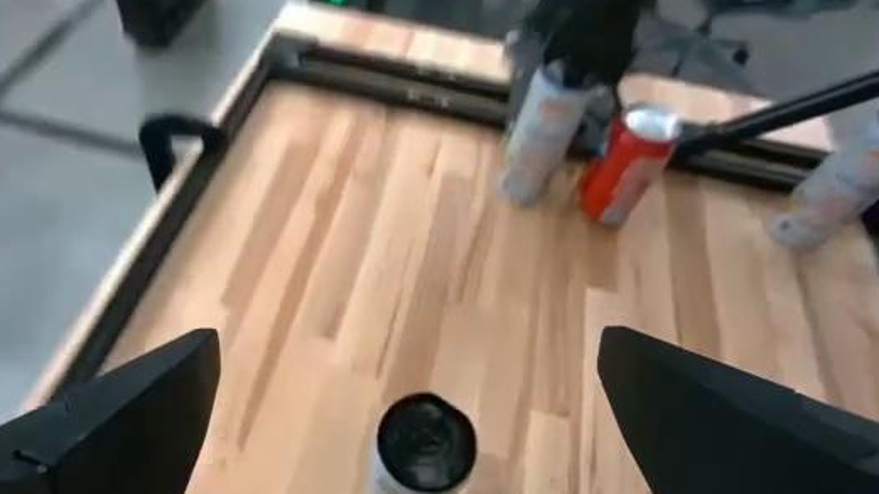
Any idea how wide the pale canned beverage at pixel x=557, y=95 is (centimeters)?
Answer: 5.8 cm
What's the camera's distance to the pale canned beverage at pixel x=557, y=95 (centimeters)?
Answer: 49.2 cm
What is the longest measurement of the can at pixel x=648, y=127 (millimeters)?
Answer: 128 mm
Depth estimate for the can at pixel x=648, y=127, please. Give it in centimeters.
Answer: 50.7 cm
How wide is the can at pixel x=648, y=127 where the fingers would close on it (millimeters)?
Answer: 55 mm
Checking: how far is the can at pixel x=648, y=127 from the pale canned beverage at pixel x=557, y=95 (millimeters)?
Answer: 96 mm
